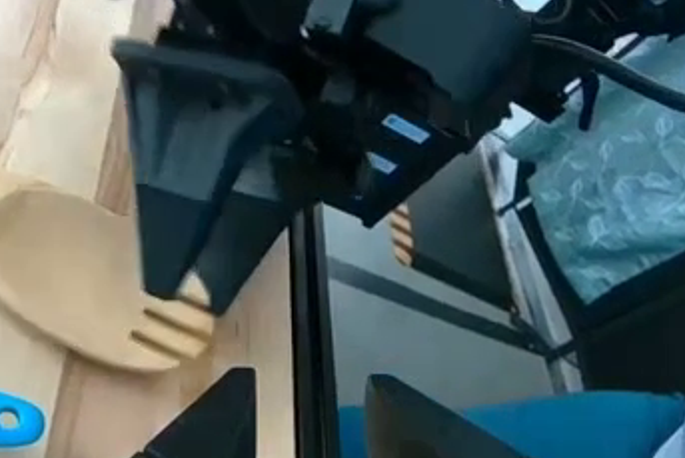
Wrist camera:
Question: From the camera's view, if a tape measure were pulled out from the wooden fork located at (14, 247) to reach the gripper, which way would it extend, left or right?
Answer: Right.

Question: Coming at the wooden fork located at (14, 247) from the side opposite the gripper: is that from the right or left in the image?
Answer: Left.

